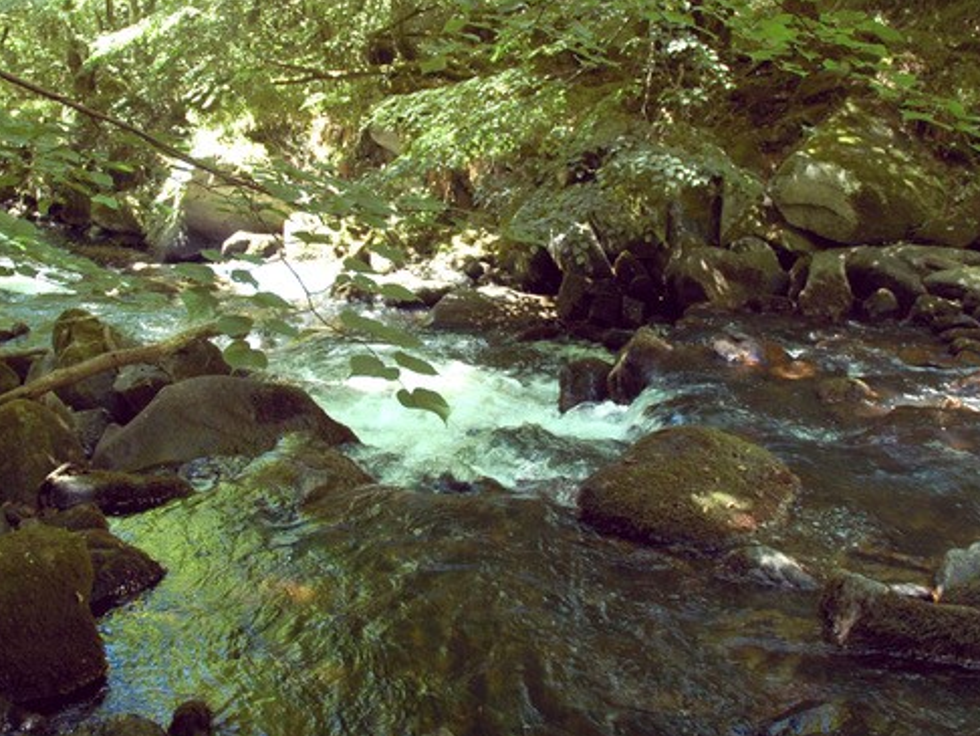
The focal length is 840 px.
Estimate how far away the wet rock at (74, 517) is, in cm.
438.3
